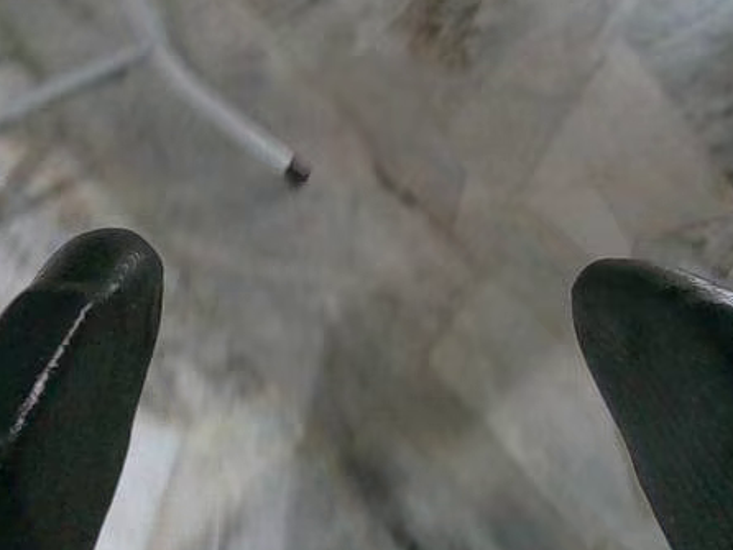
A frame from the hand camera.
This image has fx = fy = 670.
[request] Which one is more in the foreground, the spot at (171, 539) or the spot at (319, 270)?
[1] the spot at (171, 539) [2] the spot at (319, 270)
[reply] 1
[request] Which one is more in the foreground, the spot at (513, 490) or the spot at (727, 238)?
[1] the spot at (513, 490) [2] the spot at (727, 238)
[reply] 1
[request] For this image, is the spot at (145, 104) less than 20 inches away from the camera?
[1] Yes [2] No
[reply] 2
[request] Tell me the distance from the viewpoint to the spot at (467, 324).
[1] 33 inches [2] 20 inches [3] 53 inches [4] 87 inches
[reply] 1
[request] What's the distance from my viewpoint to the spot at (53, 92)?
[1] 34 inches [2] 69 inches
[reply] 1
